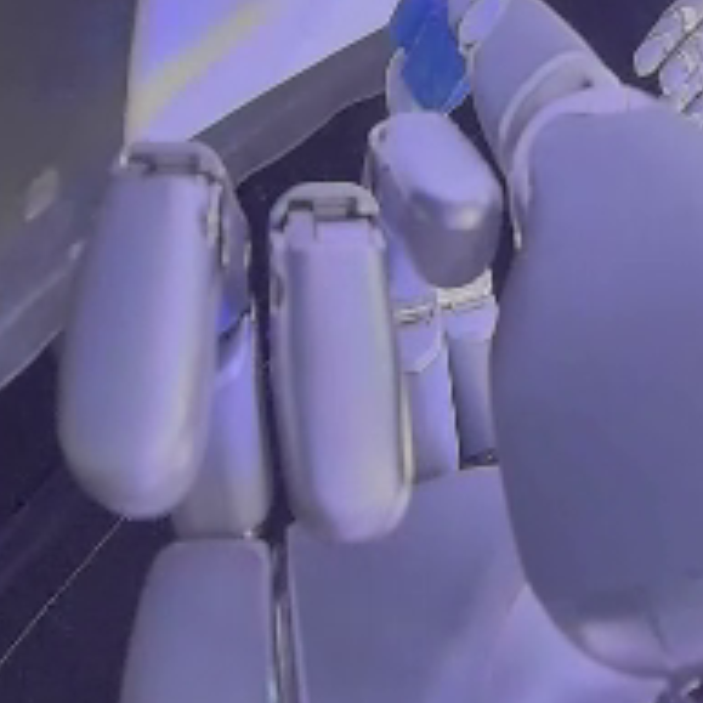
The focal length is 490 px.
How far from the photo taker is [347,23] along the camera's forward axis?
20.5 centimetres

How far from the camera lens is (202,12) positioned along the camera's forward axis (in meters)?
0.120

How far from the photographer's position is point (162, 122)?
0.522 ft

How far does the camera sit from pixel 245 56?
162 millimetres

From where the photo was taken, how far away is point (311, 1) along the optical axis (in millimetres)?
157

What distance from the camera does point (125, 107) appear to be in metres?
0.137
